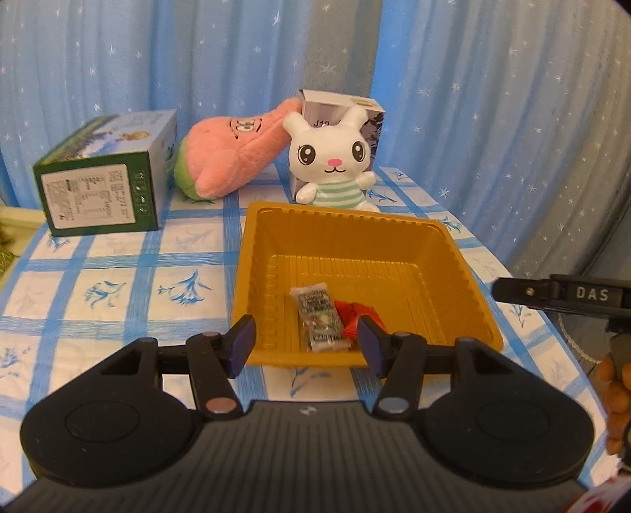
> Point to the orange tray, then give the depth in inches.
[469, 276], 12.5 in
> Of the pale carton @ [341, 107] and the point at [94, 359], which has the smaller depth?
the point at [94, 359]
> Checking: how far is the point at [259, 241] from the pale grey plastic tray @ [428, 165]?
I don't see the pale grey plastic tray anywhere in the frame.
